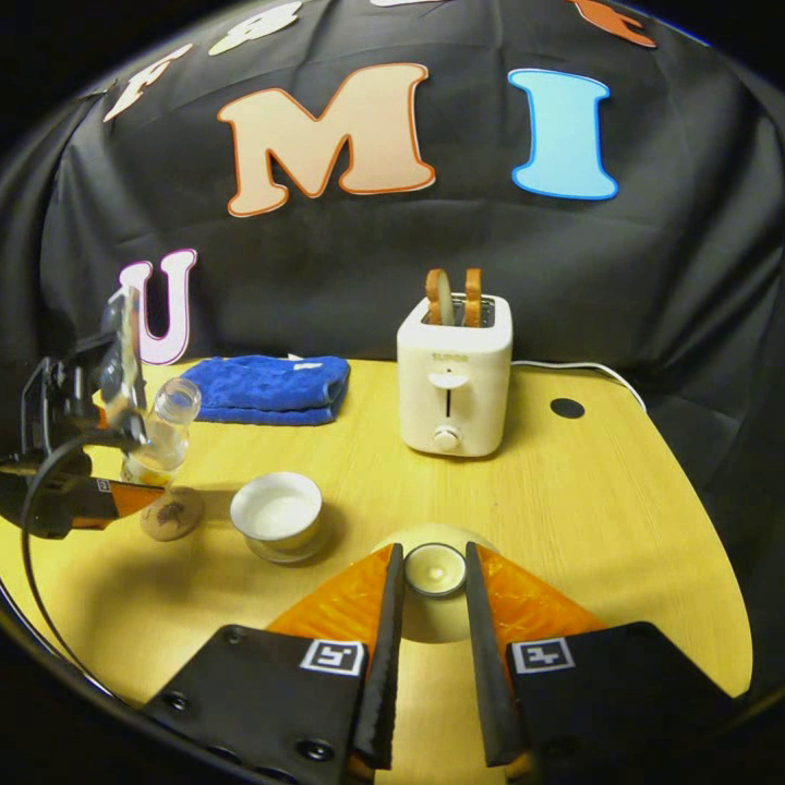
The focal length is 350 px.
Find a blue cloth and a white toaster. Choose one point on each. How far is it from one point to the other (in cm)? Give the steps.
Blue cloth: at (263, 390), depth ≈ 50.5 cm
White toaster: at (451, 355), depth ≈ 33.9 cm
Difference in the image plane ≈ 29.0 cm
Depth difference = 50.5 - 33.9 = 16.6 cm
Straight-line distance = √(difference in the image plane² + depth difference²) = √(29.0² + 16.6²) = 33.4 cm
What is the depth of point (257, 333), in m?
0.648
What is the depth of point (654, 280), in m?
0.453
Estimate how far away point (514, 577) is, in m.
0.113
